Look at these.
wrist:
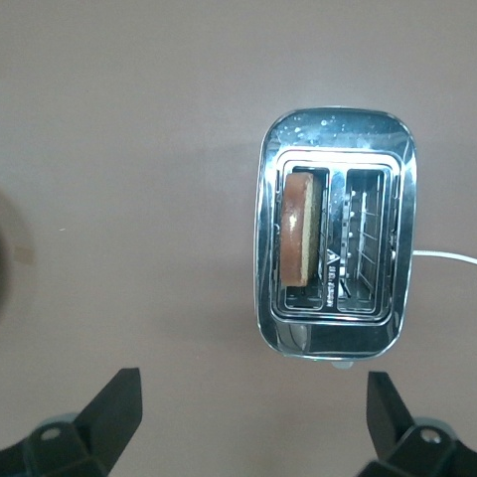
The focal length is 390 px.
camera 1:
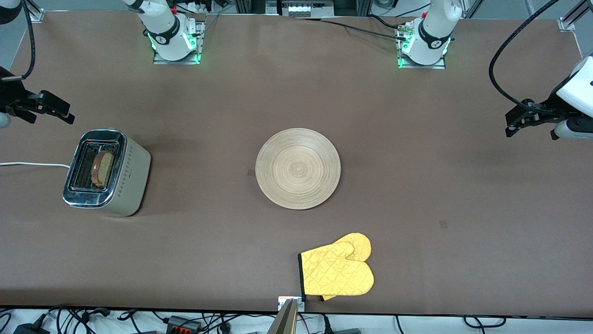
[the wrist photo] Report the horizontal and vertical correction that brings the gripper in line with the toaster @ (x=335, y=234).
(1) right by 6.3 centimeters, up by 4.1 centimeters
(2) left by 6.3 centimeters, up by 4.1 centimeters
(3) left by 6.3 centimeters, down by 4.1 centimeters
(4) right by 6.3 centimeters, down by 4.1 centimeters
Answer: (1) right by 6.3 centimeters, up by 4.1 centimeters
